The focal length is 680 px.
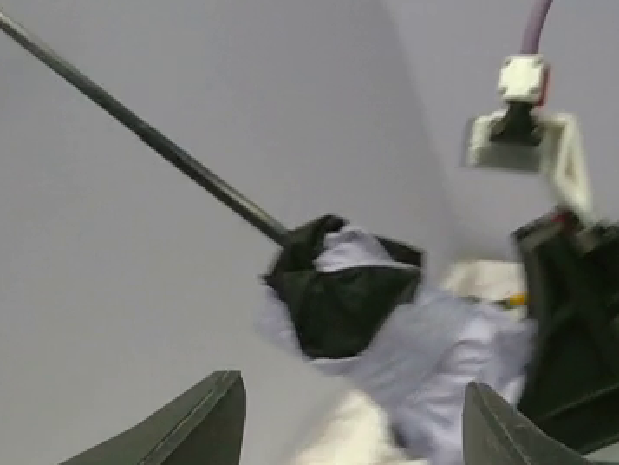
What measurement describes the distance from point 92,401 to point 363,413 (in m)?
0.348

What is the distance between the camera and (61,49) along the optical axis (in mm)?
642

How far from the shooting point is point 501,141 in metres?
0.305

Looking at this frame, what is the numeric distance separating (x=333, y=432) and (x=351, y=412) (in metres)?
0.038

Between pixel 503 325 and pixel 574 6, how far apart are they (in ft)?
1.957

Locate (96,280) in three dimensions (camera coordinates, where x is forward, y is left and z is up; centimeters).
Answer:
(66.7, 20.2, -4.7)

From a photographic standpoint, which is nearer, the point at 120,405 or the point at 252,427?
the point at 120,405

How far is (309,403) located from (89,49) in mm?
483

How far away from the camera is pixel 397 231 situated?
97.8 cm

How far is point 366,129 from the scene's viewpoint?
3.027ft

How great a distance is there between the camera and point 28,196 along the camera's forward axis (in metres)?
0.621

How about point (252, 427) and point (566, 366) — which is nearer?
point (566, 366)

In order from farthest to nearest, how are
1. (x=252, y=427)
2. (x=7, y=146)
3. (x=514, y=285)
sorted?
1. (x=514, y=285)
2. (x=252, y=427)
3. (x=7, y=146)

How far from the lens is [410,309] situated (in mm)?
308

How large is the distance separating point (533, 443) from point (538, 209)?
3.042 ft

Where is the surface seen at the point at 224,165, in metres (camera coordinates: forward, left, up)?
(0.768, 0.091, 0.071)

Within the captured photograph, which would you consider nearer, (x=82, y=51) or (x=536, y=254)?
(x=536, y=254)

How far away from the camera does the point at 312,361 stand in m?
0.318

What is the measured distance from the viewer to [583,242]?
0.282 metres

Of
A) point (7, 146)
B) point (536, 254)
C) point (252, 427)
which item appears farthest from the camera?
point (252, 427)

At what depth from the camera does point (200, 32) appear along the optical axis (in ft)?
2.433

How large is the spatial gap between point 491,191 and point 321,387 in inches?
15.33

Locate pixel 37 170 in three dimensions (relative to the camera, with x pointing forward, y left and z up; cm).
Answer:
(62.7, 23.6, 5.1)
